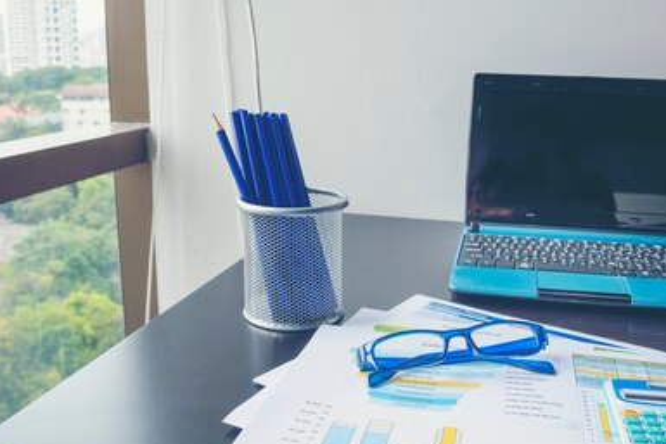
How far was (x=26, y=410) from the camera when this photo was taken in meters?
0.59

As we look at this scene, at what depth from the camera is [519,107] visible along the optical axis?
98 centimetres

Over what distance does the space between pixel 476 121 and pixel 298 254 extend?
1.30 feet

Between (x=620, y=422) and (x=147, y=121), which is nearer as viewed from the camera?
(x=620, y=422)

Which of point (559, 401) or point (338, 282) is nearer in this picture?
point (559, 401)

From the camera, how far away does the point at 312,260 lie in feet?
2.41

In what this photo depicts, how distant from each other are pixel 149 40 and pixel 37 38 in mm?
184

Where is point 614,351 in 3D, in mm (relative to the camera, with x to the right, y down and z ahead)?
(262, 120, 660)

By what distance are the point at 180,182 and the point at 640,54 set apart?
81cm

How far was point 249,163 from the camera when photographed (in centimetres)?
74

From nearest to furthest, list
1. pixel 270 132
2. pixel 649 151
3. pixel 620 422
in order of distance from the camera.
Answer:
pixel 620 422 < pixel 270 132 < pixel 649 151

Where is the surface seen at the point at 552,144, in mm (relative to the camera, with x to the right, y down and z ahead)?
(305, -108, 974)

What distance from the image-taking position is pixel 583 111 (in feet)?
3.16

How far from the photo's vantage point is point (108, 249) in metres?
1.34

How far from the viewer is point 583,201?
97 cm

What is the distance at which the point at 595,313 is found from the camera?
0.77m

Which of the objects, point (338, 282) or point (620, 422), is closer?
point (620, 422)

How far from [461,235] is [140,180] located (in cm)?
62

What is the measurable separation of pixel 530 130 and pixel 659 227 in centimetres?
22

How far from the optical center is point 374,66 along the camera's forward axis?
1151mm

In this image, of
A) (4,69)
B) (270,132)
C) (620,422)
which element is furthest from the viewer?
(4,69)

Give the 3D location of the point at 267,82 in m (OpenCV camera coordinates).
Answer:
(-0.11, -0.24, 1.21)

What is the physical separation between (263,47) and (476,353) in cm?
74
